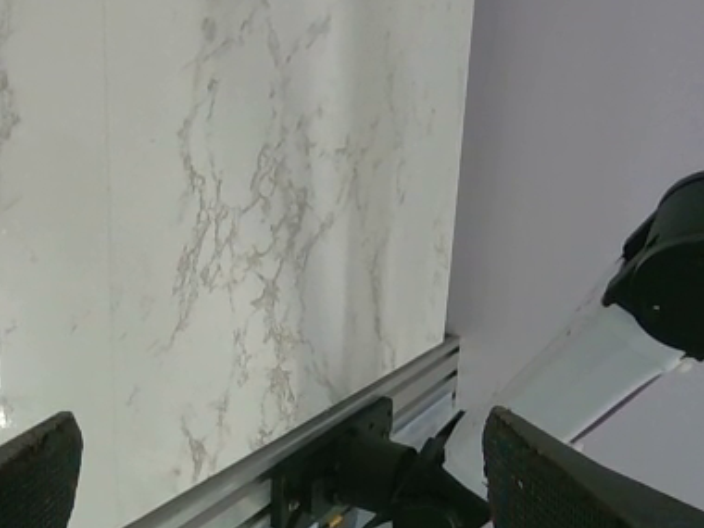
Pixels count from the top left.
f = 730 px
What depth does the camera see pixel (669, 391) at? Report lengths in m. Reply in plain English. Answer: It's 0.791 m away.
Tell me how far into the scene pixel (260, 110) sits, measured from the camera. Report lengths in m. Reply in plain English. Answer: I'd say 0.472 m.
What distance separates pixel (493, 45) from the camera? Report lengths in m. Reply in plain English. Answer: 0.821 m or so.
